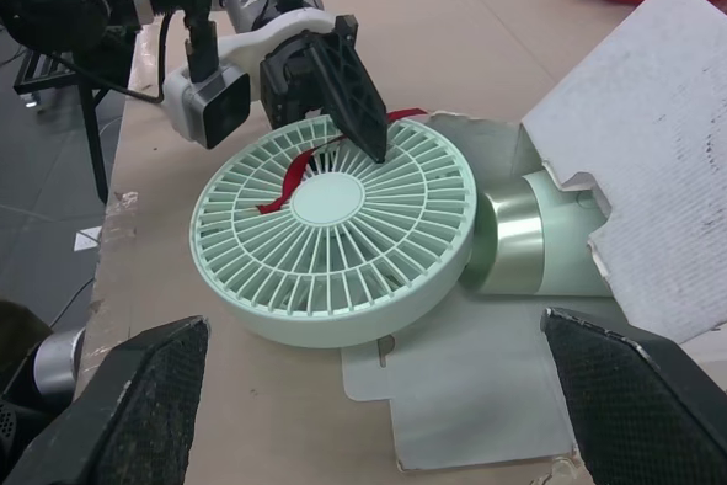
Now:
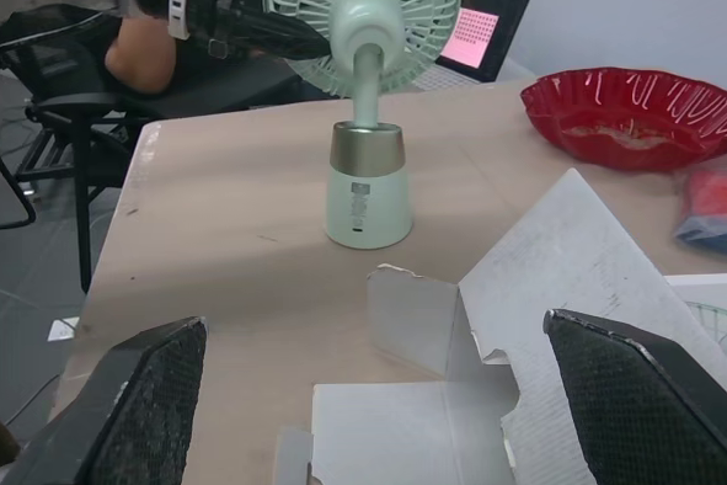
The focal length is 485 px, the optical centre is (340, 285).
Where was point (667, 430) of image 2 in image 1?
on the gripper
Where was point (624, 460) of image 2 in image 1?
on the gripper
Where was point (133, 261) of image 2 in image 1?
[148, 143]
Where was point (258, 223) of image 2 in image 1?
hidden
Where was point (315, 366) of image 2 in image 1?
hidden
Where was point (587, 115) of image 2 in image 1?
out of view
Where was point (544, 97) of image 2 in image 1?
out of view
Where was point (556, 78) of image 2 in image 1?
out of view
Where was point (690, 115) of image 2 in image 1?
out of view
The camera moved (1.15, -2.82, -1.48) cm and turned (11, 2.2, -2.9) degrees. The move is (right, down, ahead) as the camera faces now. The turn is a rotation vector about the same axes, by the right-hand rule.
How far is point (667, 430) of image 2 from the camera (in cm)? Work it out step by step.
Same point in image 1: it moves with the camera, so can't triangulate
Depth by eye ~ 6.5 cm
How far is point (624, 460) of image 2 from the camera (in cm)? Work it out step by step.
Same point in image 1: it moves with the camera, so can't triangulate
Depth by eye ~ 7.4 cm
